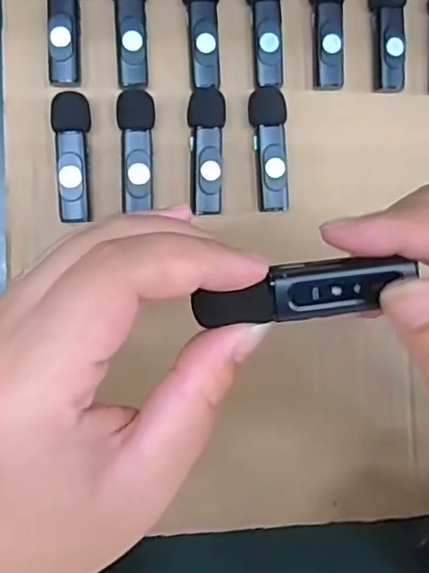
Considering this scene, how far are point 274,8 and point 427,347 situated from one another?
215 millimetres

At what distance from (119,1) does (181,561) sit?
288mm

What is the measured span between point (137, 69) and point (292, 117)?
0.292 feet

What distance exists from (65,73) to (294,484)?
247 millimetres

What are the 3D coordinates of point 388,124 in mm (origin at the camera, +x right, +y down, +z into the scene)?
(99, -93, 341)

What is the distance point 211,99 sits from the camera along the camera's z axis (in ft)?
1.02

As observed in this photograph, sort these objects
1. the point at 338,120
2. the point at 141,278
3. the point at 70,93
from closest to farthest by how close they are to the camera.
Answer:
1. the point at 141,278
2. the point at 70,93
3. the point at 338,120

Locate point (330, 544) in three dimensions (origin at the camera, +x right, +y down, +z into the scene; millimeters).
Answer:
(62, 136, 343)

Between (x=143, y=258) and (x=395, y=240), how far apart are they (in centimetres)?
7.3

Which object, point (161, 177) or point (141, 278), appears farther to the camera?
point (161, 177)

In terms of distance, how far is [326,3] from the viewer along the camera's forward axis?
0.31m

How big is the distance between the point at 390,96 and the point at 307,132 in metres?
0.05

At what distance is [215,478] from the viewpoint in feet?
1.09

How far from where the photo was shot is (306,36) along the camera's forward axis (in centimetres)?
32.6

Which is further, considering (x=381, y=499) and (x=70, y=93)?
(x=381, y=499)

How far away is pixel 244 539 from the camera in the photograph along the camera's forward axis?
33.6cm

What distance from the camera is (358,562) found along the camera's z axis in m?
0.34

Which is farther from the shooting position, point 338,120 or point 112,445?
point 338,120

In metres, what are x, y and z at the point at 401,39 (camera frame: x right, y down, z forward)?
(0.102, -0.135, 0.322)

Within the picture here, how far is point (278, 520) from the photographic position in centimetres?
33.8

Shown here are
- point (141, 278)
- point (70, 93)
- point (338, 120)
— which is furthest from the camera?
point (338, 120)

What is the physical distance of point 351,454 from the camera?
13.48 inches

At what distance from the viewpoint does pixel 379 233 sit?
0.17 meters
